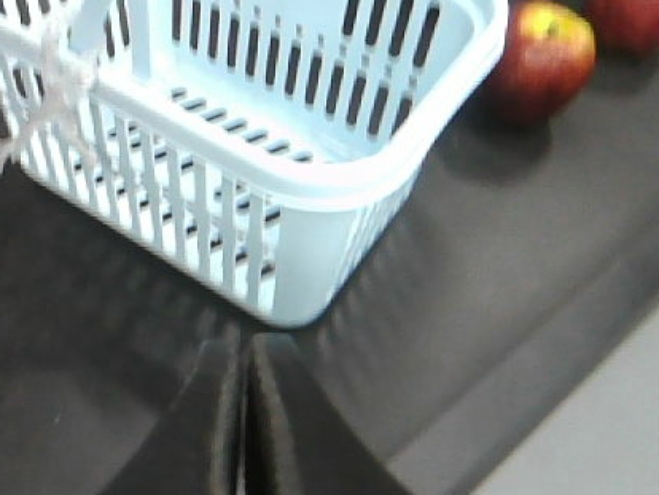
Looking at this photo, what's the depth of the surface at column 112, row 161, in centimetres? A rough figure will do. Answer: approximately 41 centimetres
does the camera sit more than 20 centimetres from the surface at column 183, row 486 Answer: no
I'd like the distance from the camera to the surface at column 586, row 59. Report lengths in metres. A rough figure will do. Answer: approximately 0.53 metres
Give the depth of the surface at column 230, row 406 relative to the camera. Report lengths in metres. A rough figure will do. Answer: approximately 0.09 metres
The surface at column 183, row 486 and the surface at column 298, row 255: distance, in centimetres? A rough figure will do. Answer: approximately 31 centimetres
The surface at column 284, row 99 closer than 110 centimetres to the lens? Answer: yes
